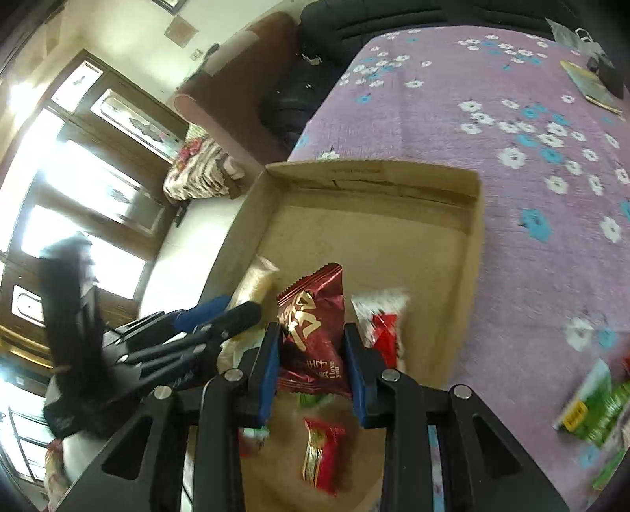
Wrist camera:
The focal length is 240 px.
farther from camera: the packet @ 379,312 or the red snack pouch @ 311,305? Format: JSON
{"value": "packet"}
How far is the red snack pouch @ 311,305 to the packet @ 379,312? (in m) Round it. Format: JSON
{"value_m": 0.06}
